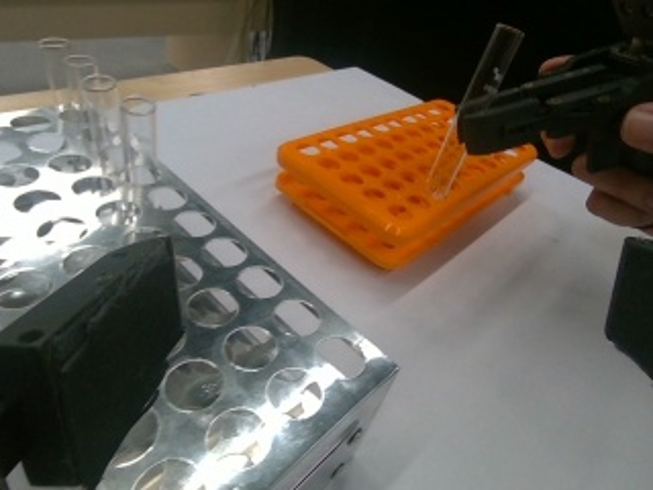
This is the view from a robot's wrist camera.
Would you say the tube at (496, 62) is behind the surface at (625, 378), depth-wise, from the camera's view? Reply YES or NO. NO
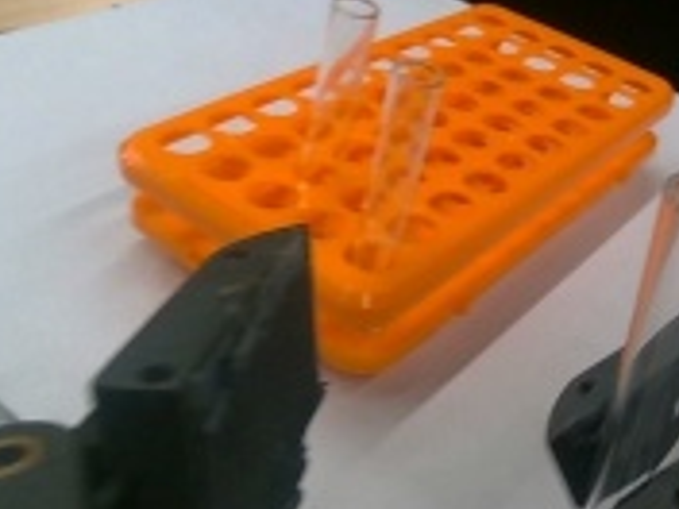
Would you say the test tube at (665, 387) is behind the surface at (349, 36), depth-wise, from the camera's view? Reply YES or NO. NO
